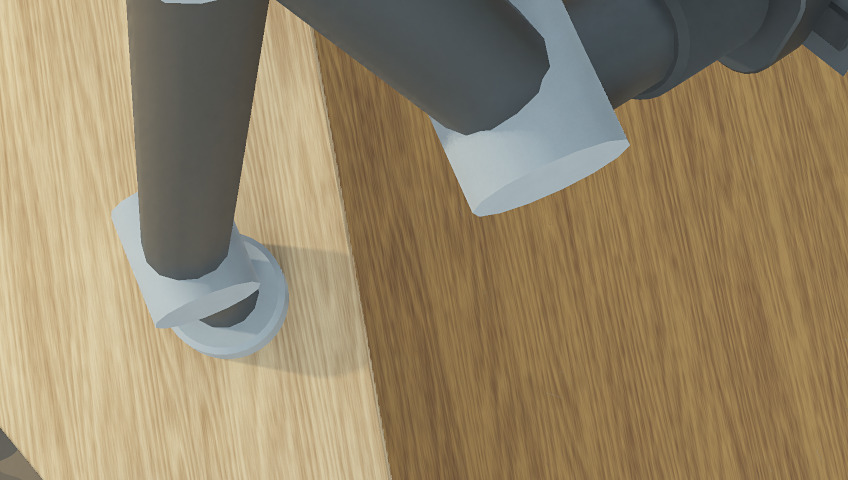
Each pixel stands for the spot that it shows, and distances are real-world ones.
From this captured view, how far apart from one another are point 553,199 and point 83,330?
0.82 metres

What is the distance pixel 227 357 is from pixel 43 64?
0.24 metres

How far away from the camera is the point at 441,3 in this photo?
1.509ft

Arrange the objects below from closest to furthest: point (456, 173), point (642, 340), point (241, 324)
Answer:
point (456, 173), point (241, 324), point (642, 340)

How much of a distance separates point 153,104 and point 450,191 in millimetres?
1189

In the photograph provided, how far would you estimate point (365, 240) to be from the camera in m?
1.72

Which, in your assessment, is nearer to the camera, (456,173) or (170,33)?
(170,33)

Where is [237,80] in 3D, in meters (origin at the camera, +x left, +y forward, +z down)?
(0.064, 0.526, -0.055)

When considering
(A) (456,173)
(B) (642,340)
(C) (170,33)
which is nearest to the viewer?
(C) (170,33)

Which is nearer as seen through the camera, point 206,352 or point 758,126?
point 206,352

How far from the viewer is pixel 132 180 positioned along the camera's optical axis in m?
1.03

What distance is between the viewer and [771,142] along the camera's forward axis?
1740 millimetres

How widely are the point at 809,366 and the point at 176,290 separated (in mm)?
1062

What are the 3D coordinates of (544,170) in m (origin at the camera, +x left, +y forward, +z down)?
(-0.041, 0.518, -0.024)

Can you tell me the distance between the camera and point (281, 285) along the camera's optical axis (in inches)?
38.59

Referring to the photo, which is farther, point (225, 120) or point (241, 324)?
point (241, 324)

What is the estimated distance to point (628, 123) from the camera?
1745 millimetres

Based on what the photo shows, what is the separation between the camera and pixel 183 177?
0.62 meters

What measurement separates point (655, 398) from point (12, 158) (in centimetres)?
87.7

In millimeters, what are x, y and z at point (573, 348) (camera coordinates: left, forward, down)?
(-166, 1698, 121)

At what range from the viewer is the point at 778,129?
174.3 cm

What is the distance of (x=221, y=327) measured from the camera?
97.3 cm

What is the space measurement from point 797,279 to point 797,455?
196 millimetres
